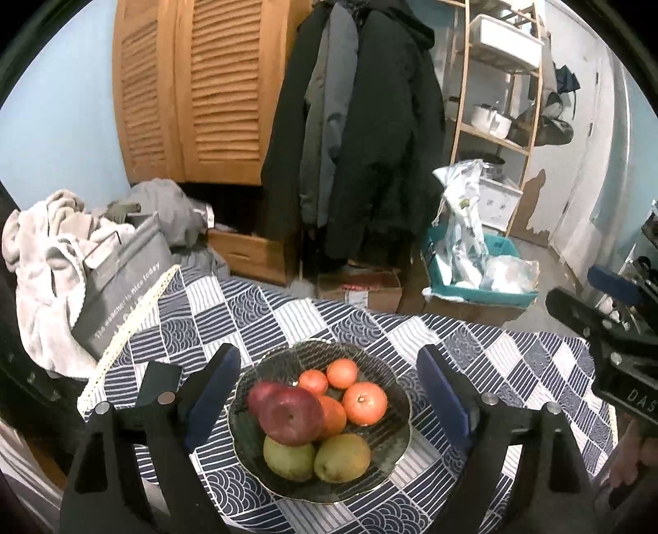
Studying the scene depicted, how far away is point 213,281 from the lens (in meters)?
0.486

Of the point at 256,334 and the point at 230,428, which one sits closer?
the point at 230,428

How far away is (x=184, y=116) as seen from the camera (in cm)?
59.4

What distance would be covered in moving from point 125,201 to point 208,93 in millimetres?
435

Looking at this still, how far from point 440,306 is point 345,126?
1.646 feet

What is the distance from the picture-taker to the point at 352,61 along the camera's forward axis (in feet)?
1.364

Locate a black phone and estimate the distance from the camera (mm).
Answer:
(158, 380), 329 mm

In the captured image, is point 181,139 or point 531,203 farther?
point 531,203

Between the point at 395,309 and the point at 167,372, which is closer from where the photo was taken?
the point at 167,372

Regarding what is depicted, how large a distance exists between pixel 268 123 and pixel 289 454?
28.53 inches

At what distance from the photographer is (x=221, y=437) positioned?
29.0cm

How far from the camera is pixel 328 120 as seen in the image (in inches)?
19.28

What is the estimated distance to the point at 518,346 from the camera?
0.398 metres

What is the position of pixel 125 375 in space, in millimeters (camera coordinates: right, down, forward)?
(-358, 175, 315)

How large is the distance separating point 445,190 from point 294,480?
24.28 inches

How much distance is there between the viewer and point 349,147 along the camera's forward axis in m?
0.502

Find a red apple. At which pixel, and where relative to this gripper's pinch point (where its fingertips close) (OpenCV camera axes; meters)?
(294, 415), offset (-0.034, 0.110, 0.103)

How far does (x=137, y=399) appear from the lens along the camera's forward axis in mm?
290

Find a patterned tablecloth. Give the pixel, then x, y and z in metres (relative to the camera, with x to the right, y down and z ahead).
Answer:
(255, 316), at (-0.131, 0.074, 0.448)

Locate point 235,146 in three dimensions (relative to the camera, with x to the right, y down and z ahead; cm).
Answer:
(-27.4, -39.4, 65.1)
